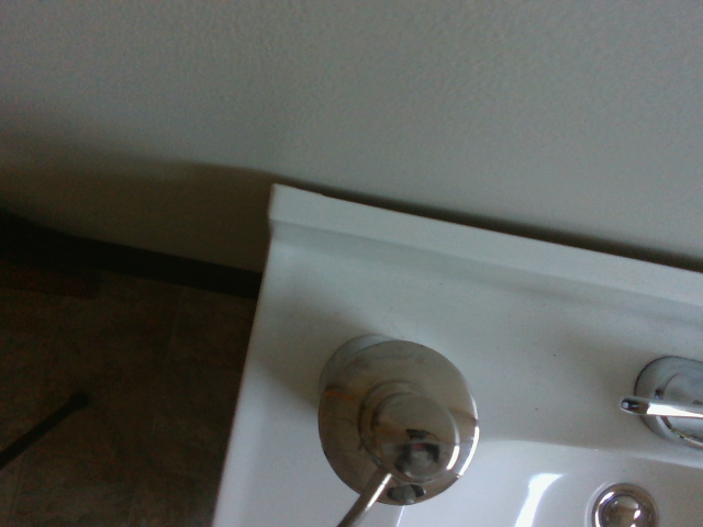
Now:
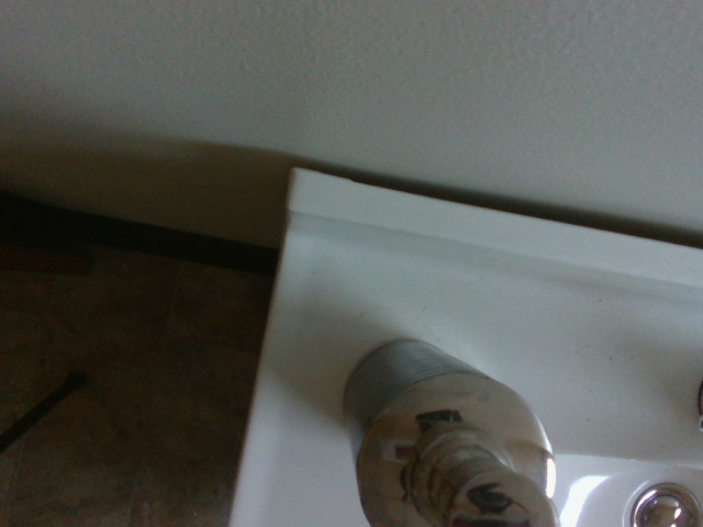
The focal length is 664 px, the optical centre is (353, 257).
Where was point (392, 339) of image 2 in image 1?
[362, 334]
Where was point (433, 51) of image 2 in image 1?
[368, 85]
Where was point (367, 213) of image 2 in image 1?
[338, 221]
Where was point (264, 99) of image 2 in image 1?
[248, 123]
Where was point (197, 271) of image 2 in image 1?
[198, 296]
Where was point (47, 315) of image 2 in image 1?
[54, 336]
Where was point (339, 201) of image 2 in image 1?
[315, 211]
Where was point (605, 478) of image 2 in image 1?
[560, 475]
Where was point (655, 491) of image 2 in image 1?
[614, 492]
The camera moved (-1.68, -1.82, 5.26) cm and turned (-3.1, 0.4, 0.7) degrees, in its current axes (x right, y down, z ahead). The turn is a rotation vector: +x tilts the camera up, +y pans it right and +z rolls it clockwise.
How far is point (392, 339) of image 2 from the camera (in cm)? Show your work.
In image 1: (362, 334)
Lens distortion: small
With the camera's turn undone = (362, 334) rotated by (3.1, -0.4, -0.7) degrees = (358, 298)
Parallax in y = 298 − 339 = -41 px
Pixels from centre = 298 − 257 = 41 px
Depth = (focal length × move down − pixels from centre × move ahead) / parallax = (664 × (-1.82) − 41 × 5.26) / (-41) = (-1208.48 − 215.66) / (-41) = -1424.14 / (-41) = 34.7 cm
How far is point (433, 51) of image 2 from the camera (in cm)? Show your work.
In image 1: (368, 85)
Lens distortion: small
With the camera's turn undone = (368, 85) rotated by (3.1, -0.4, -0.7) degrees = (361, 46)
Parallax in x = 361 − 433 = -72 px
Pixels from centre = 361 − 353 = 8 px
Depth = (focal length × move right − pixels from centre × move ahead) / parallax = (664 × (-1.68) − 8 × 5.26) / (-72) = (-1115.52 − 42.08) / (-72) = -1157.6 / (-72) = 16.1 cm
